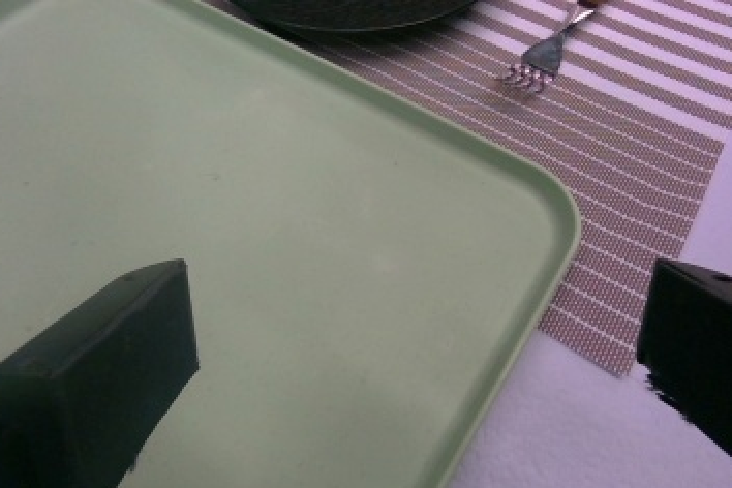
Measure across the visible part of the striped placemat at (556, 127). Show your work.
Real span ≈ 21.8 cm
Edge pixels: (345, 37), (704, 190)
Span in the image = √((704 − 345)² + (190 − 37)²) = 390 px
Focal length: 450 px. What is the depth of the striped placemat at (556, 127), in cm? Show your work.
Distance = focal length × real span / span in the image = 450 × 21.8 / 390 = 25.2 cm
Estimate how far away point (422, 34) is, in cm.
28.1
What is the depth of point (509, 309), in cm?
19.4
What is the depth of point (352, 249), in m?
0.209
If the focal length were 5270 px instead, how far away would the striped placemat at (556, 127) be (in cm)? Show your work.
Distance = focal length × real span / span in the image = 5270 × 21.8 / 390 = 294.6 cm
